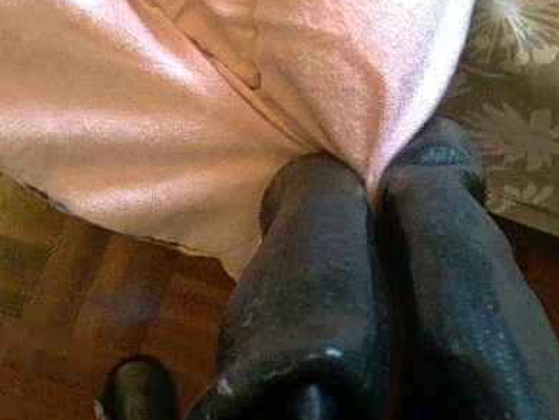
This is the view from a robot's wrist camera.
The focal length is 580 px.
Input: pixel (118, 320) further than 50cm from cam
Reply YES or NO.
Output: YES
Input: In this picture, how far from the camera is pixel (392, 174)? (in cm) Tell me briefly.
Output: Pixel (392, 174) sits about 7.8cm away.
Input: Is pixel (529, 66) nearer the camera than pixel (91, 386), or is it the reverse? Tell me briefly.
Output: Pixel (529, 66), it seems.
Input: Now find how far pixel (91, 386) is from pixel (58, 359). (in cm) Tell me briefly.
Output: The distance is about 4.6cm.
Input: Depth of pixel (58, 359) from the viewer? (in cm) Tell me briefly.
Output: It's 65.5cm away.
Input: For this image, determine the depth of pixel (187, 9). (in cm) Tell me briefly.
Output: It's 9.8cm away.
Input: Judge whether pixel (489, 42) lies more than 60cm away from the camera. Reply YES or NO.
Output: NO
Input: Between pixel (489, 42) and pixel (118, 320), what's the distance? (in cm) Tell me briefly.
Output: roughly 50.5cm
